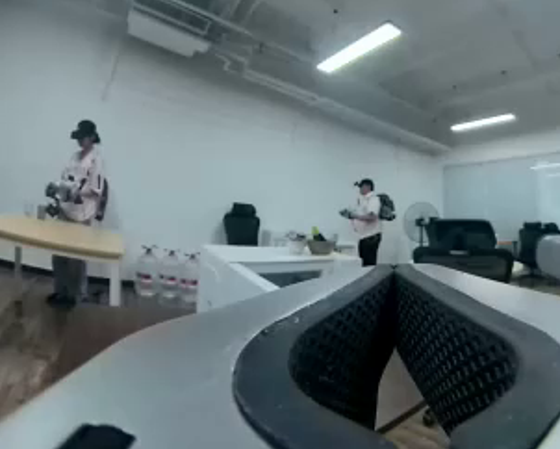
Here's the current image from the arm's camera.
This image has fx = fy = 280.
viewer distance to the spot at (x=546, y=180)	372 cm
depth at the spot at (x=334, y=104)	408 cm
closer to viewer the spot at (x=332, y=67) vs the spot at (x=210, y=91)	The spot at (x=332, y=67)
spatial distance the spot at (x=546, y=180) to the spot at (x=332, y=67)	461 cm
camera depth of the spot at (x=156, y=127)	368 cm
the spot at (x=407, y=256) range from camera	585 cm
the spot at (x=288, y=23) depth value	338 cm
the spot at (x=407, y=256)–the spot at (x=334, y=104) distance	371 cm
